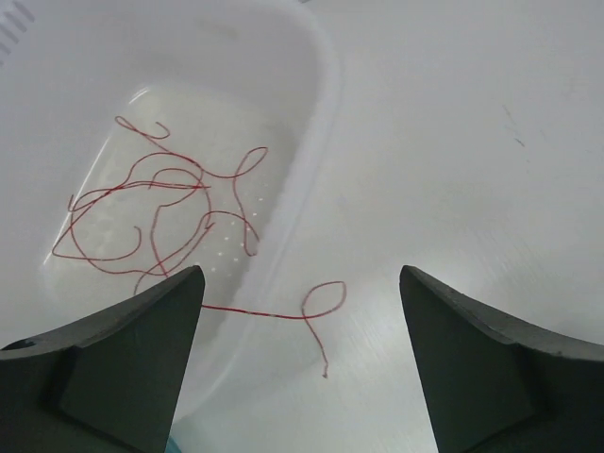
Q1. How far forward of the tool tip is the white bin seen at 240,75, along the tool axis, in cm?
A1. 30.0

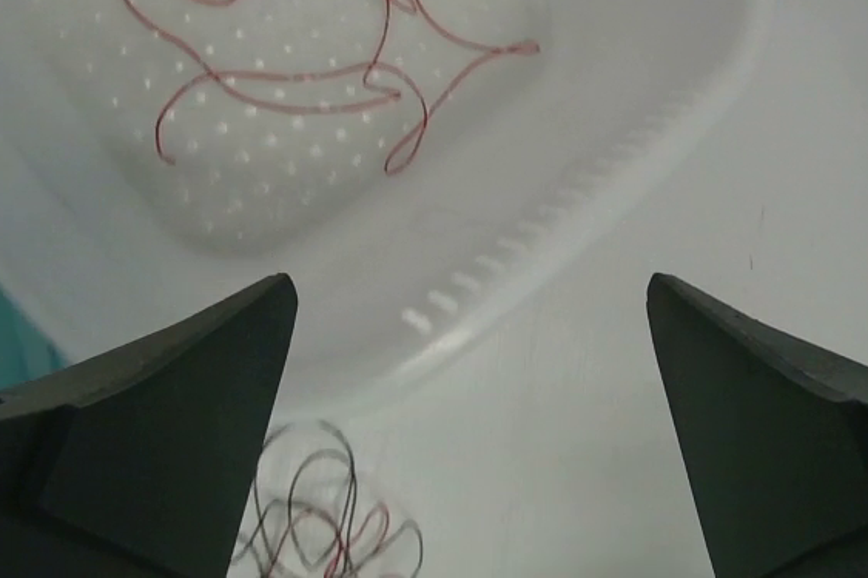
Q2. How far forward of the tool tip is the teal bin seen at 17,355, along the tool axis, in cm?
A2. 4.2

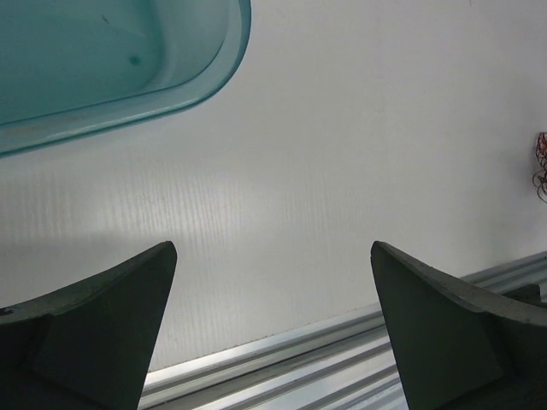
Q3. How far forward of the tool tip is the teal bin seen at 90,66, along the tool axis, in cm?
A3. 16.0

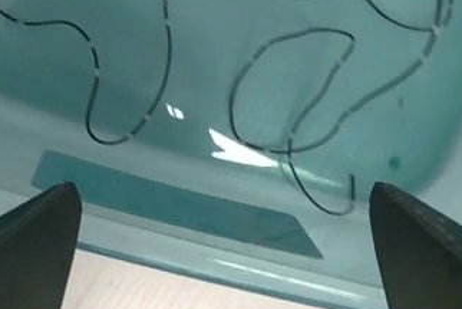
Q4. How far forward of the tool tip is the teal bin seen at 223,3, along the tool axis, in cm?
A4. 15.0

